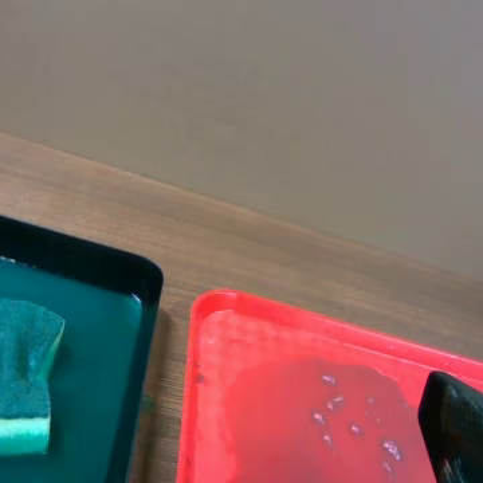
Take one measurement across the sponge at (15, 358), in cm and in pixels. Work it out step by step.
Physical size ≈ 9.4 cm
Endpoints: (2, 454), (23, 301)
Size in the image = √((23 − 2)² + (454 − 301)²) = 154 px
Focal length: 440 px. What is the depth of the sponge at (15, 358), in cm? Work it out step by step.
Depth = focal length × physical size / size in the image = 440 × 9.4 / 154 = 26.9 cm
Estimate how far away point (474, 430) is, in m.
0.077
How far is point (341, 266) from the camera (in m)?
0.575
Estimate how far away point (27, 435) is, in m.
0.231
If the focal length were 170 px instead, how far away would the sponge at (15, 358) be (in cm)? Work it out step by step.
Depth = focal length × physical size / size in the image = 170 × 9.4 / 154 = 10.4 cm
